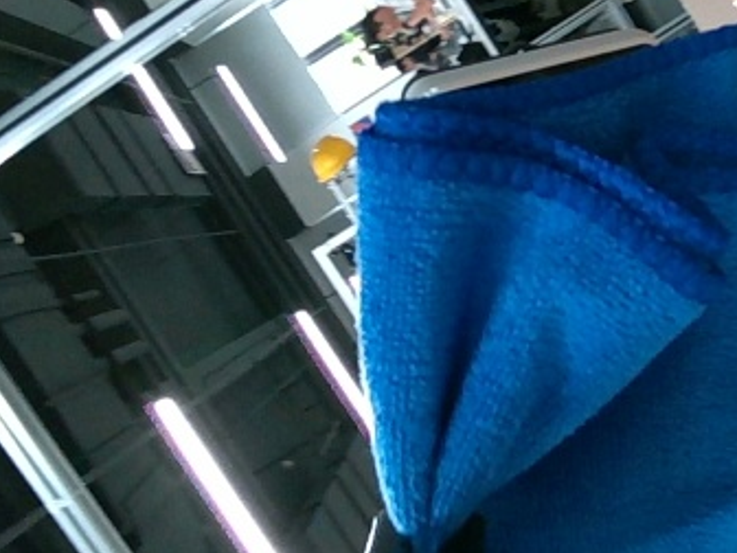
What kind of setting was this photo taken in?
It was taken indoors, in a large room with a dark ceiling and long strip lights.
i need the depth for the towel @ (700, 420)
Looks like 15.9 centimeters.
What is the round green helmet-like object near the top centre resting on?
It's yellow, not green.
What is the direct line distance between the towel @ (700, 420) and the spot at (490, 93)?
Roughly 7.5 centimeters.
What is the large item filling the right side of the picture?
It is a blue cloth, like a towel.
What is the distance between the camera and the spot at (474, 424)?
About 14.4 centimeters from the camera.
